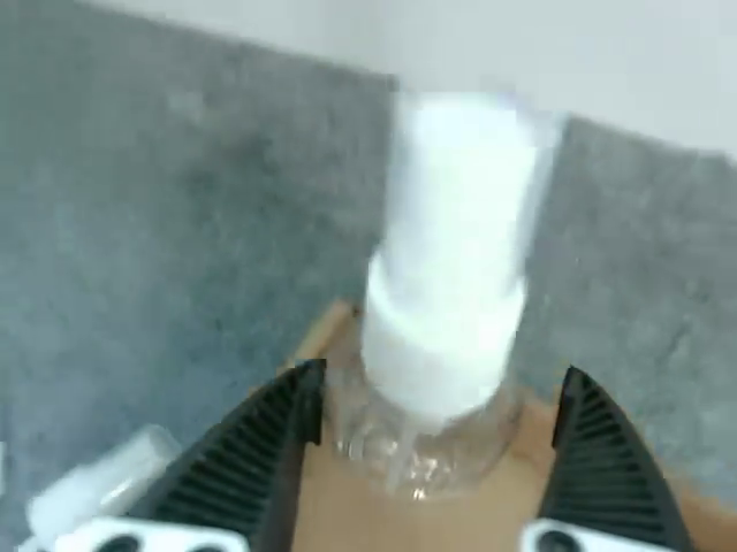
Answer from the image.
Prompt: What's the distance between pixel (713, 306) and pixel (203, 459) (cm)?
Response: 20.2 centimeters.

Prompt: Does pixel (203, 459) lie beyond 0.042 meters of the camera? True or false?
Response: True.

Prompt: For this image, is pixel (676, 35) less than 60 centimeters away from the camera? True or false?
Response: True.

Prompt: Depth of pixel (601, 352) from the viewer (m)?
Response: 0.197 meters.

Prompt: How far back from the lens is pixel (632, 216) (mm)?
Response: 228 millimeters.

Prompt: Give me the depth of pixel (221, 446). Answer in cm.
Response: 9.0 centimeters.

